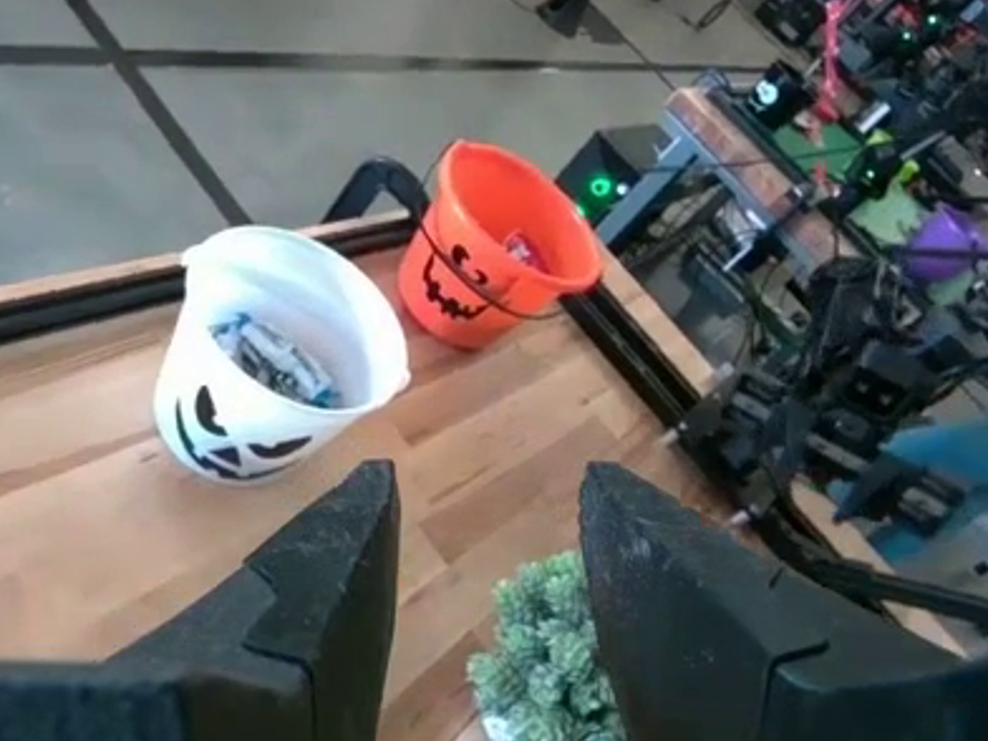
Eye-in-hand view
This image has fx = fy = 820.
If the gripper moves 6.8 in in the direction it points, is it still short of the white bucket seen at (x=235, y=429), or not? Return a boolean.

True

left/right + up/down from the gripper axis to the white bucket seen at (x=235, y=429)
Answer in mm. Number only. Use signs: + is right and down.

-124, 149

